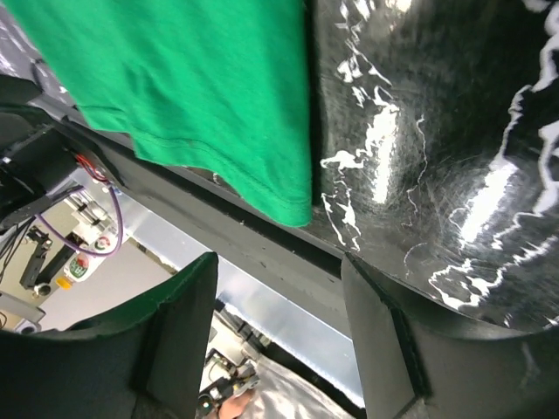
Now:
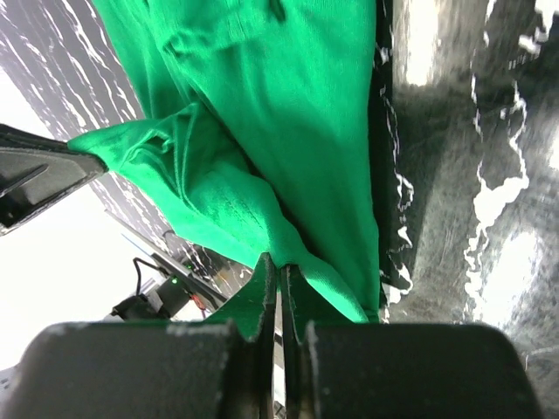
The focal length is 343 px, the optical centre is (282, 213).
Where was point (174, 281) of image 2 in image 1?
[46, 135]
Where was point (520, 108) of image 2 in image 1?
out of view
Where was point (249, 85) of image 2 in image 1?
out of view
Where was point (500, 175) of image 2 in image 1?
out of view
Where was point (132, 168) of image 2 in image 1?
out of view
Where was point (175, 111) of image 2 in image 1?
out of view
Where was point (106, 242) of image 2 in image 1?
out of view
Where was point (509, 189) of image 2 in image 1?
out of view
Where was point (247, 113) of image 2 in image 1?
out of view
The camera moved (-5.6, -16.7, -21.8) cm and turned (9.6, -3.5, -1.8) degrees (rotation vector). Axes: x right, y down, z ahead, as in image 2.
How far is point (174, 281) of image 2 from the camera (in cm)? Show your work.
Same point in image 1: (46, 135)
Lens distortion: small
With the camera's turn undone = (46, 135) rotated by (-9.6, 3.5, 1.8) degrees = (82, 189)
Shift in x = 82 − 174 = -92 px
Pixels from centre = 82 − 282 = -200 px
Depth = (focal length × move right − pixels from centre × move ahead) / shift = (343 × (-5.6) − (-200) × (-21.8)) / (-92) = (-1920.8 − 4360) / (-92) = -6280.8 / (-92) = 68.3 cm
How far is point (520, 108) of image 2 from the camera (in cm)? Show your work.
Same point in image 1: out of view, so can't triangulate
Estimated depth ≈ 10.9 cm
